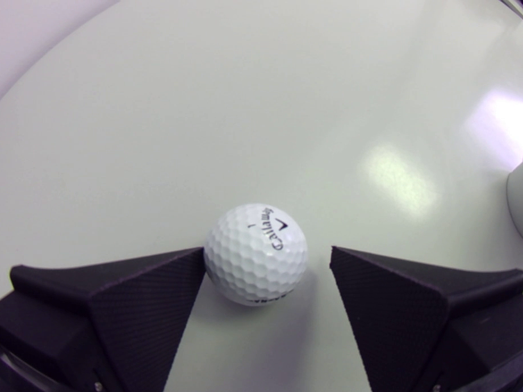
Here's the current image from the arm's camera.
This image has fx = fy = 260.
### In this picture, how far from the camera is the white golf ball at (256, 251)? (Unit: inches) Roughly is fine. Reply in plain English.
From where the picture was taken, the white golf ball at (256, 251) is about 3 in away.

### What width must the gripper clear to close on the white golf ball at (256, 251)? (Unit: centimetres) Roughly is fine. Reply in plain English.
Measured across, the white golf ball at (256, 251) comes to 4 cm.

